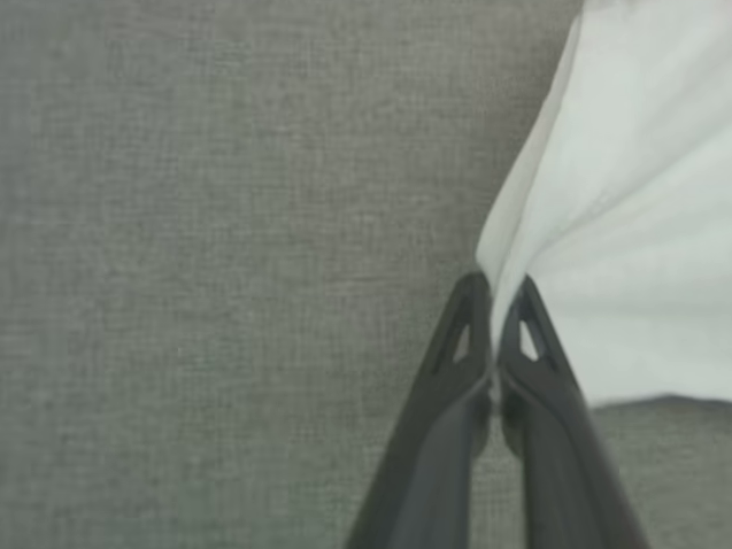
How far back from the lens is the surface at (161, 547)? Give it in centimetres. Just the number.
14.2
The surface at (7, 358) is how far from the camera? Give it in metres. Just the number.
0.152
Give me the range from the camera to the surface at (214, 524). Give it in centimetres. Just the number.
14.3
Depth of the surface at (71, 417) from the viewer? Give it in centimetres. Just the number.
14.8
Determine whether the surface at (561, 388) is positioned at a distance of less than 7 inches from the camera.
Yes.
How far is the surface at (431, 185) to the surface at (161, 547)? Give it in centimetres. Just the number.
11.3
